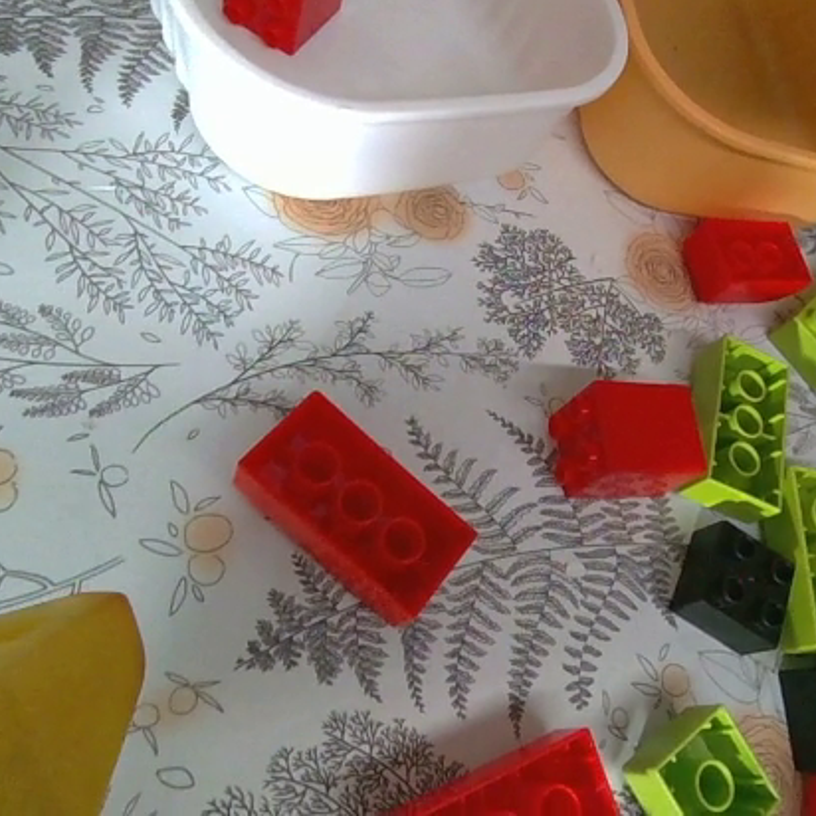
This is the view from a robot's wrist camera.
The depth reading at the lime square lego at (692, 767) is 22.2 centimeters.
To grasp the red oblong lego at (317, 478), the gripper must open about 3.4 centimeters.
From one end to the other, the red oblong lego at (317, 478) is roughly 6.4 centimeters.
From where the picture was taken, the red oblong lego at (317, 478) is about 21.6 centimeters away.
